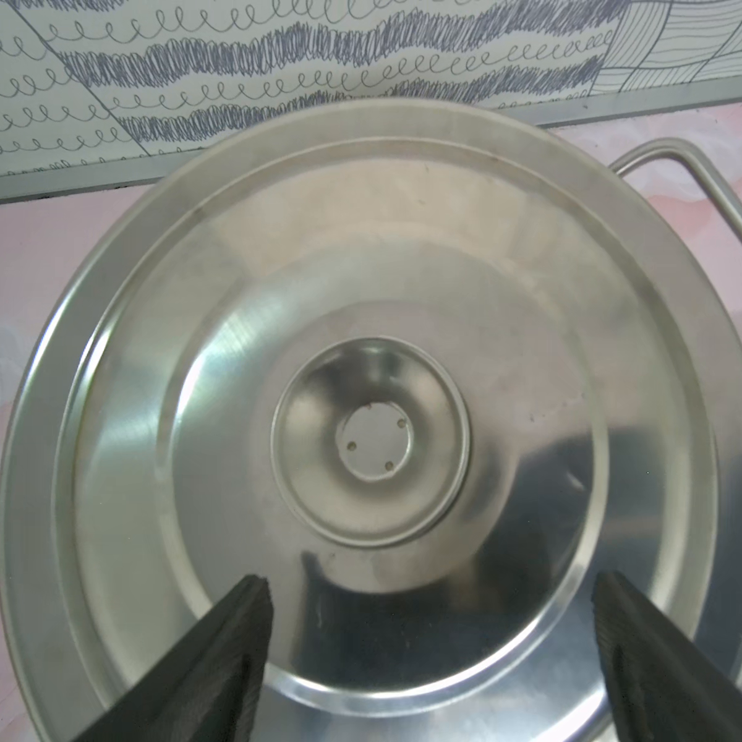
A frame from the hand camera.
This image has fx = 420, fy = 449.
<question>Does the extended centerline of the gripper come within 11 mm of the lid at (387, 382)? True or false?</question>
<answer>False</answer>
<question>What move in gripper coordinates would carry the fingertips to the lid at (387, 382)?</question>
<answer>Left by 14 mm, up by 22 mm, forward by 54 mm</answer>
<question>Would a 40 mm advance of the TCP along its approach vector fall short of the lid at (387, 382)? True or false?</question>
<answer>True</answer>
